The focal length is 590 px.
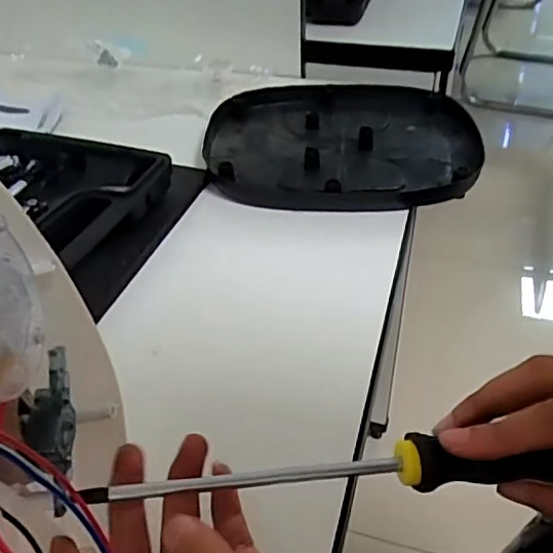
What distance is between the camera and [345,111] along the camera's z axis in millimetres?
563

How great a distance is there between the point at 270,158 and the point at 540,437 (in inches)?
13.27

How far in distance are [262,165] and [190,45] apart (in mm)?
279

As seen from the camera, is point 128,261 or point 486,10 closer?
point 128,261

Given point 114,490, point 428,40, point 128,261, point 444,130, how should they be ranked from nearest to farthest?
point 114,490, point 128,261, point 444,130, point 428,40

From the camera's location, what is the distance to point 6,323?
0.510 feet

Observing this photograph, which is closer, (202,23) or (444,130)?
(444,130)

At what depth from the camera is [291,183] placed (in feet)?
1.504

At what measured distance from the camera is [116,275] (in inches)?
14.70

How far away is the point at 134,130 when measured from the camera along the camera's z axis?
1.880 feet

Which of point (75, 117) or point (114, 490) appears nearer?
point (114, 490)

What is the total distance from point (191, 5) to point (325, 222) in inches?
13.72

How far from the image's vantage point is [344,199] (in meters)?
0.426

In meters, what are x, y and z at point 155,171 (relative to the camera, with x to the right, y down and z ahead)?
(-0.085, -0.074, 0.415)

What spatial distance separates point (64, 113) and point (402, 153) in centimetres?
32.6

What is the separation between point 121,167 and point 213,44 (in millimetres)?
308

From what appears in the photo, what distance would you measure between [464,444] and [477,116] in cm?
228.4

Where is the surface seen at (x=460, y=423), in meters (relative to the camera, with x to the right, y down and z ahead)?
(0.077, 0.061, 0.245)

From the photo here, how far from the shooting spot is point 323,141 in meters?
0.505

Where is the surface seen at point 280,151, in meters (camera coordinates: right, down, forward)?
(0.003, -0.106, 0.499)

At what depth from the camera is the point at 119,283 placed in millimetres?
373

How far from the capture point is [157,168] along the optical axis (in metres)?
0.418

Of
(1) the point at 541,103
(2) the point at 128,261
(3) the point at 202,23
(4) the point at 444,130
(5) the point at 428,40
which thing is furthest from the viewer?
(1) the point at 541,103
